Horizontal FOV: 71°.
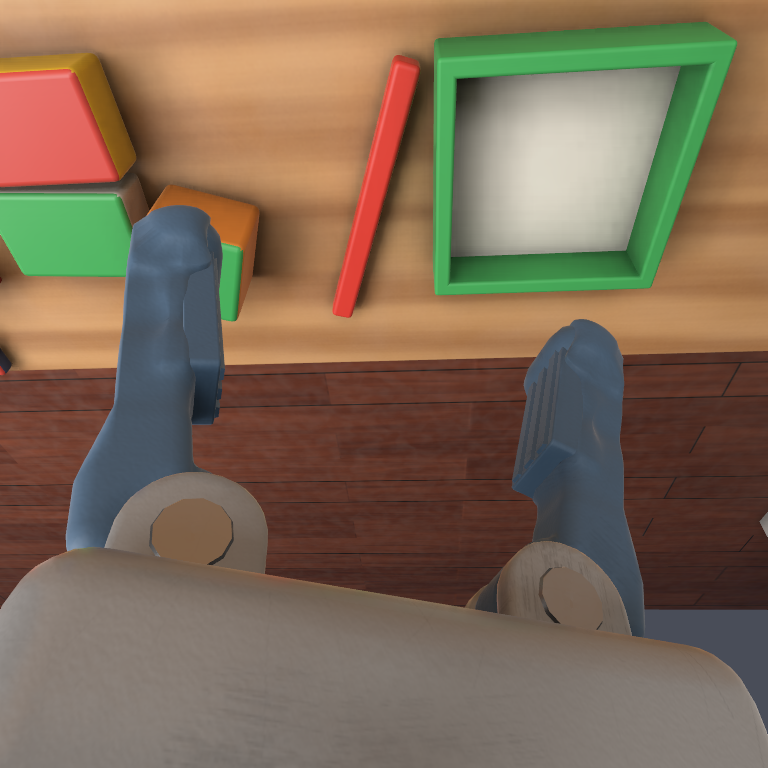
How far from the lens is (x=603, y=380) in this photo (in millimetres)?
111

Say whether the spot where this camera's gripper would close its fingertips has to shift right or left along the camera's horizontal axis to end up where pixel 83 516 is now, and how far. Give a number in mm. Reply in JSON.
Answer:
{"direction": "left", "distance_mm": 36}

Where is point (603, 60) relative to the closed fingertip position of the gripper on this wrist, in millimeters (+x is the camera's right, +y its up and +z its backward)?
(95, 123, -113)

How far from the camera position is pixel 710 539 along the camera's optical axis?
81.44 inches

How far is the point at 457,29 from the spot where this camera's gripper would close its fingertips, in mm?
207

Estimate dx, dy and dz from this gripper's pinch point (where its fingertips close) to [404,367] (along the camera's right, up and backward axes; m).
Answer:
(0.054, 0.027, -1.336)

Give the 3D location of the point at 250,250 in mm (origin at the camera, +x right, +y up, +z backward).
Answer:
(-79, 79, -318)

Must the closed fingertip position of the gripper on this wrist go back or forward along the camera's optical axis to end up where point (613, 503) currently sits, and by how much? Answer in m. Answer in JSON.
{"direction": "back", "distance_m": 0.031}

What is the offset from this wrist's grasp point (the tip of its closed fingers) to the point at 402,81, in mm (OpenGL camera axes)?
(8, 129, -140)

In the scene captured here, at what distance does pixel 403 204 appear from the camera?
1.058ft

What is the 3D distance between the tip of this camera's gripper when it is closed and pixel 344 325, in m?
0.271

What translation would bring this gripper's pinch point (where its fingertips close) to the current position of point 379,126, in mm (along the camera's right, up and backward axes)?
(-3, 115, -156)

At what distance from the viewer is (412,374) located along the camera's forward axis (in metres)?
1.475

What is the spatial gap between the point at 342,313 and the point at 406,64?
0.155 metres

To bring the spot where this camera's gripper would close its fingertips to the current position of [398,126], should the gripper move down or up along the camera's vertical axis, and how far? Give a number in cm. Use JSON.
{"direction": "up", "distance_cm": 11.4}

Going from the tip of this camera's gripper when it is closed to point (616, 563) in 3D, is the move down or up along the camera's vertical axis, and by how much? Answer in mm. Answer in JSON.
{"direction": "down", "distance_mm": 45}

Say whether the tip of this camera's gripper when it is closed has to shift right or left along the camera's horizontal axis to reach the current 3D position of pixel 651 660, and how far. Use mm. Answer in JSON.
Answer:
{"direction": "right", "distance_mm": 26}

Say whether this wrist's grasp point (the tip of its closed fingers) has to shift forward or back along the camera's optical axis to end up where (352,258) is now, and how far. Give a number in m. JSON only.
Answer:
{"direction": "forward", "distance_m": 0.212}
